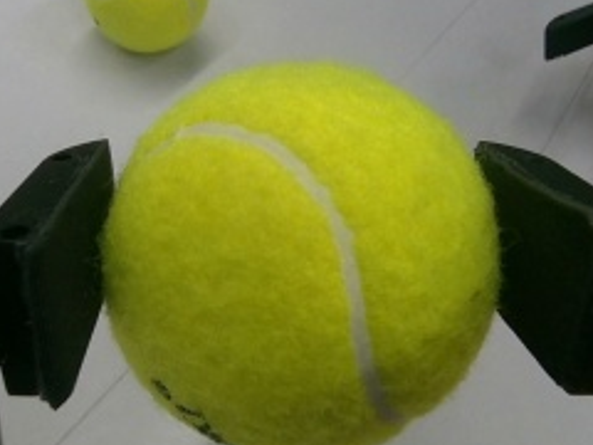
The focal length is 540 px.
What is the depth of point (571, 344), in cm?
8.3
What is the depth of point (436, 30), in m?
0.361
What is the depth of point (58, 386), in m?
0.083
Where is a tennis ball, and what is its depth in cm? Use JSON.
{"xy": [297, 238], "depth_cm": 7.6}
